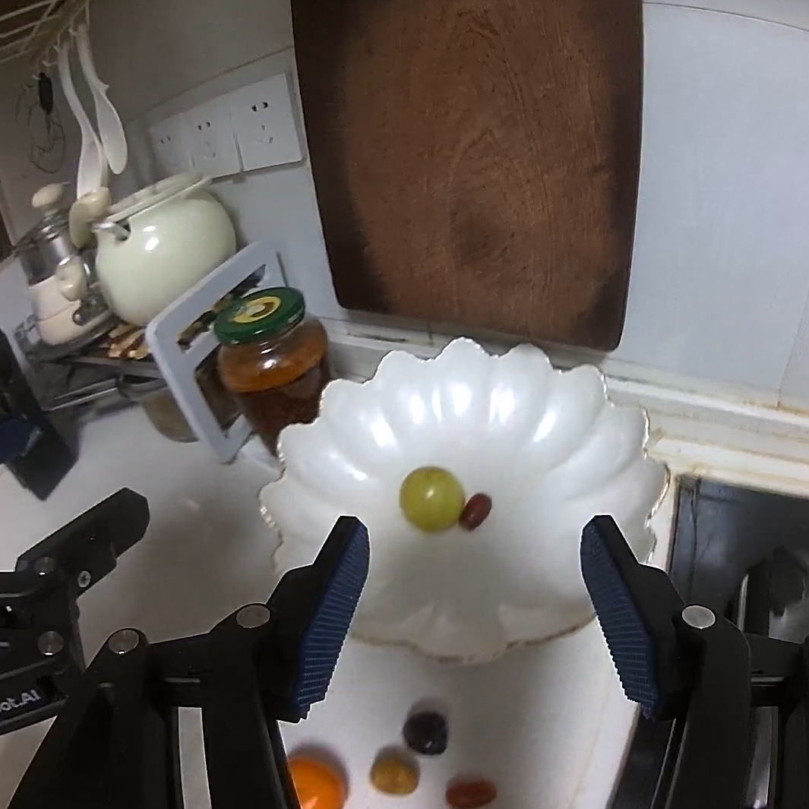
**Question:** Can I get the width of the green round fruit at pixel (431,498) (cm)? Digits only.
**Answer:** 4.8

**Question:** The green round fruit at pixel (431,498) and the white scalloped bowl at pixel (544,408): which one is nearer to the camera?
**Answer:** green round fruit

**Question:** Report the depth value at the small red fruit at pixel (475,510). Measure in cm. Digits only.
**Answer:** 33.9

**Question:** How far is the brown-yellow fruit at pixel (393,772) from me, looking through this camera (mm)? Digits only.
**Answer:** 197

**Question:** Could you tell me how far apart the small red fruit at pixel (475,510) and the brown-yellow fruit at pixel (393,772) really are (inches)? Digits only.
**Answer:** 7.7

